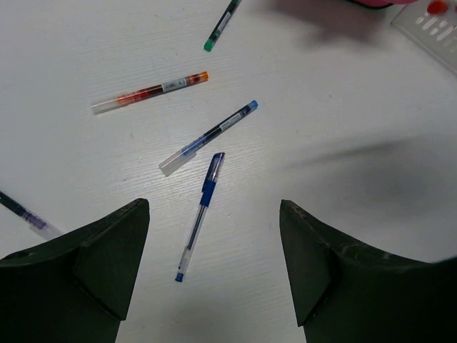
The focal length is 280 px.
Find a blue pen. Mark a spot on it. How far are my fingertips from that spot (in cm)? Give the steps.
Where the fingertips would meet: at (213, 205), depth ≈ 14.9 cm
Blue pen: at (218, 158), depth ≈ 32.6 cm
Ahead = object depth - fingertip depth = 32.6 - 14.9 = 17.7 cm
Right of the fingertips ≈ 0.0 cm
Down from the fingertips ≈ -3.4 cm
Straight-line distance = √(ahead² + right² + down²) = √(17.7² + 0.0² + (-3.4)²) = 18.0 cm
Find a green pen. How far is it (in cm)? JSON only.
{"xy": [229, 12], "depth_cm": 36.6}
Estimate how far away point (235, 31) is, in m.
0.37
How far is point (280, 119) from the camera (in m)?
0.35
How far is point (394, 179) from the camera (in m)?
0.35
